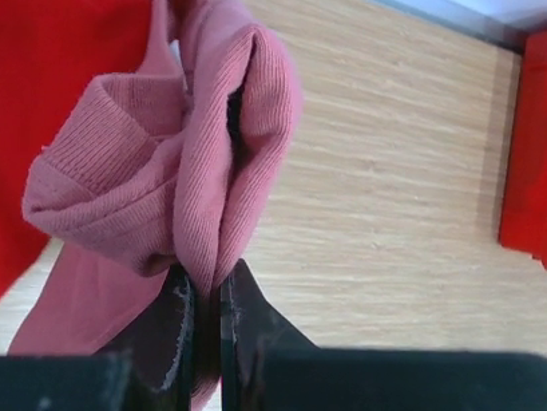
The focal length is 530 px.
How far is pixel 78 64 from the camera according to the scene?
0.26 metres

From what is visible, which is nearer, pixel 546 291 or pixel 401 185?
pixel 401 185

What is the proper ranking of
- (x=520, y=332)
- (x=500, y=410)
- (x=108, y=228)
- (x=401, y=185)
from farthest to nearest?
1. (x=520, y=332)
2. (x=401, y=185)
3. (x=108, y=228)
4. (x=500, y=410)

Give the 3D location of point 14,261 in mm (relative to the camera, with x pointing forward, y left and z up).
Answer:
(299, 154, -33)

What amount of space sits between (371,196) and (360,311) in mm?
120

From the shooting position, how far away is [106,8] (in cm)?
24.6

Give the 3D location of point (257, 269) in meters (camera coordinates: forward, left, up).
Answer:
(0.489, 0.016, -0.059)

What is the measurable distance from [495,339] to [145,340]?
2.246 ft

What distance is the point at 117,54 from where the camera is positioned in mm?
259

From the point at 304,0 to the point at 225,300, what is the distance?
17.55 inches

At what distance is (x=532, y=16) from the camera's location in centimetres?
63.3

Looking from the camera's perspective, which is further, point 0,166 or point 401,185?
point 401,185

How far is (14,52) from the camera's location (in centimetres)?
24.0

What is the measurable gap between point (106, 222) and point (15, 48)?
0.536ft

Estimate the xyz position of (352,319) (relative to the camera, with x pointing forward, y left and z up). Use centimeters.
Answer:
(55.5, -8.0, -11.7)

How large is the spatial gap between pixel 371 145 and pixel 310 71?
10.3cm

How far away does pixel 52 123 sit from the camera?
10.43 inches

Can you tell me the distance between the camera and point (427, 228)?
23.71 inches

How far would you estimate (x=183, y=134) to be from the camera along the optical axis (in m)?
0.13

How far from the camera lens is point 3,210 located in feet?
0.91

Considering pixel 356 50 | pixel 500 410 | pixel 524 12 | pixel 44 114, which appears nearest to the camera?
pixel 500 410

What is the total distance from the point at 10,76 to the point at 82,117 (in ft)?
0.49

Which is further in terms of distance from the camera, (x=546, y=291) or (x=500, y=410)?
(x=546, y=291)
